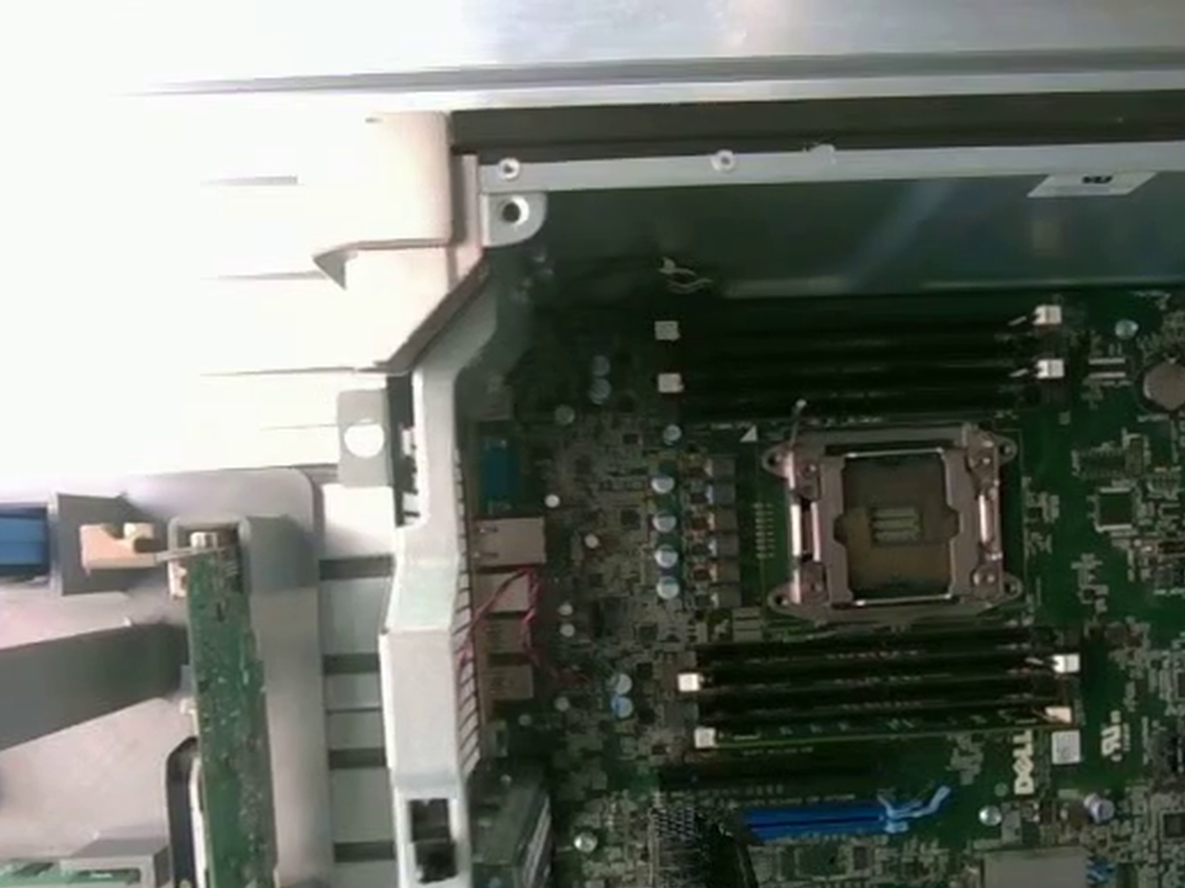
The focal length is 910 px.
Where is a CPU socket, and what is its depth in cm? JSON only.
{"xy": [896, 505], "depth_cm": 36.0}
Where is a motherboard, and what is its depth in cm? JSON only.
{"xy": [855, 586], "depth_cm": 35.9}
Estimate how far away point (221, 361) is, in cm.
37.0
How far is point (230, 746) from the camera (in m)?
0.313
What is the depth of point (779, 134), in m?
0.208
